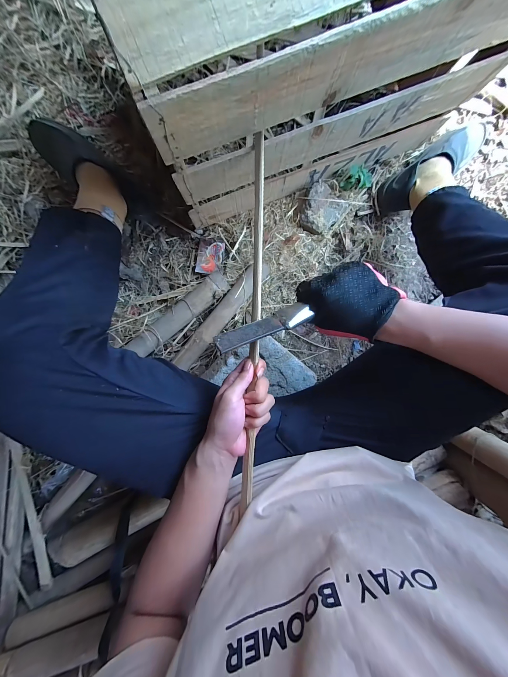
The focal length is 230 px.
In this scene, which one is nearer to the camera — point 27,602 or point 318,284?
point 318,284

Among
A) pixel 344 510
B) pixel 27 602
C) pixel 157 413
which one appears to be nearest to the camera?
pixel 344 510

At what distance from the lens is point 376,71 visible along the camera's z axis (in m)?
0.30

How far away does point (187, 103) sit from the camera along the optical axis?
248 millimetres

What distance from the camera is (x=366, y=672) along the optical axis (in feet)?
0.45

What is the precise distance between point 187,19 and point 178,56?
0.03m

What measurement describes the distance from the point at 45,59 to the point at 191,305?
61.9 centimetres

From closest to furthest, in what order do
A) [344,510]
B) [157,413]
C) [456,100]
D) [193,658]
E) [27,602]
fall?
1. [193,658]
2. [344,510]
3. [157,413]
4. [456,100]
5. [27,602]

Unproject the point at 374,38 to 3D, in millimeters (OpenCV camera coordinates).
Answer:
(134, -335, 258)

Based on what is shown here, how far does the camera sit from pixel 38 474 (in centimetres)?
54.9

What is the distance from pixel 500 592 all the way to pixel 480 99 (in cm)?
92.5

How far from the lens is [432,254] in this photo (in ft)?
1.49

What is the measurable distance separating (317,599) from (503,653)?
106mm

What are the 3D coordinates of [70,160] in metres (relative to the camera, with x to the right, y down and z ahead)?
(-0.366, -0.356, 0.461)

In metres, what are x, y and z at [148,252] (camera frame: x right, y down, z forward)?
(-0.267, -0.219, 0.587)

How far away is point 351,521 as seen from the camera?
0.23 metres

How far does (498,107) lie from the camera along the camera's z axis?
55.9 centimetres

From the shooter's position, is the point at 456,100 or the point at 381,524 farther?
the point at 456,100

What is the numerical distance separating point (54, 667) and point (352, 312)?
2.813 ft

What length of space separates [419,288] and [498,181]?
1.134 ft

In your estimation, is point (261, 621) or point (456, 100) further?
point (456, 100)

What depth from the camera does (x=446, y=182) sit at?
1.558 ft

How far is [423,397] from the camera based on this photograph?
0.35 m
